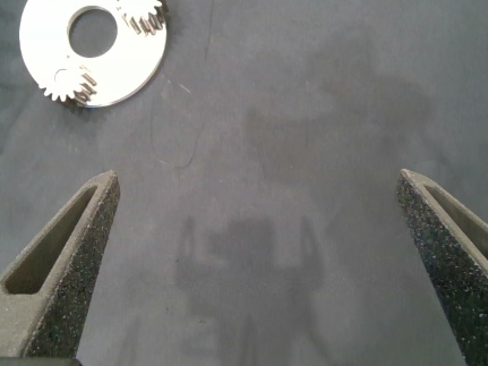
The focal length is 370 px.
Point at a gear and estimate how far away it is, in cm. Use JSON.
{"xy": [139, 15], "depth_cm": 32.2}
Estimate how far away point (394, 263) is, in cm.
32.2
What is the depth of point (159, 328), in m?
0.333
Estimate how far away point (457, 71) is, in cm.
32.3
